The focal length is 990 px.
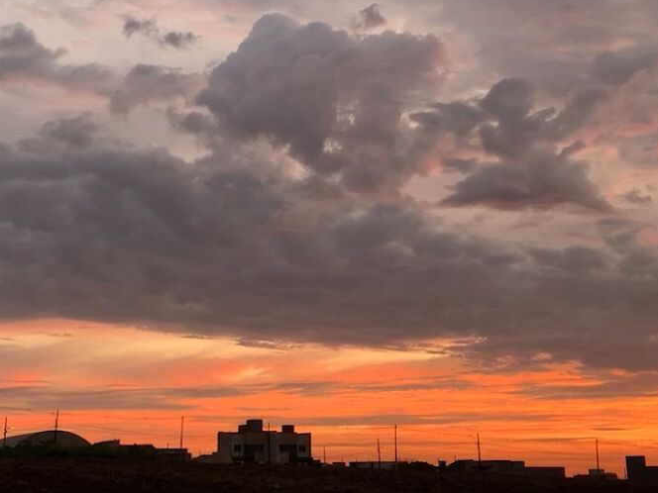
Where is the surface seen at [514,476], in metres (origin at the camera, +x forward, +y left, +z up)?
(69.13, -12.77, -16.02)

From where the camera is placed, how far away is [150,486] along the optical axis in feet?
166

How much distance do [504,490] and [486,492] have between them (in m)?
1.96

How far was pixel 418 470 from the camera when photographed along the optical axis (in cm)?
7766

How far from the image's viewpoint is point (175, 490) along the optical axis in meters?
48.9

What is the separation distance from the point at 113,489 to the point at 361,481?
1671 centimetres

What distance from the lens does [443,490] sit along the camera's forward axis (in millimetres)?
53935

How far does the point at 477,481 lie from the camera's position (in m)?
60.0

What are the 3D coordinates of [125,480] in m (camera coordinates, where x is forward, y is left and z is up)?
(53.37, 11.15, -12.91)

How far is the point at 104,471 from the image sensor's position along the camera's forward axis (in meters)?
59.1

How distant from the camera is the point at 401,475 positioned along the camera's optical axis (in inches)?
2533

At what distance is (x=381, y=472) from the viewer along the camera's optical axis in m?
68.8

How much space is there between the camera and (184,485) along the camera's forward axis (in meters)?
51.9

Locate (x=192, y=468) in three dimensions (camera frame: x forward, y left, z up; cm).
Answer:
(6669, 929, -1525)
